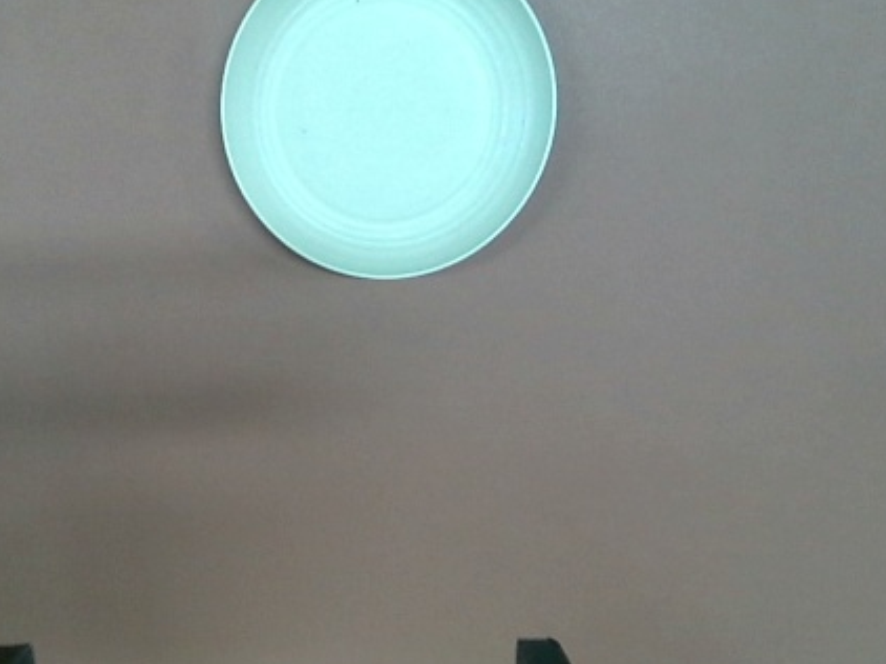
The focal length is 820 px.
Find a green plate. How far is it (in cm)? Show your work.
Location: (389, 101)
Edges: (219, 105), (557, 105)
Span in the image = 557 - 219 = 338 px
Real span ~ 22.5 cm
Distance from the camera = focal length * real span / span in the image = 820 * 22.5 / 338 = 54.6 cm
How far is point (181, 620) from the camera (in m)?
0.68
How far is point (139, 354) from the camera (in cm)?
61.9
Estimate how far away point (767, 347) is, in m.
0.60
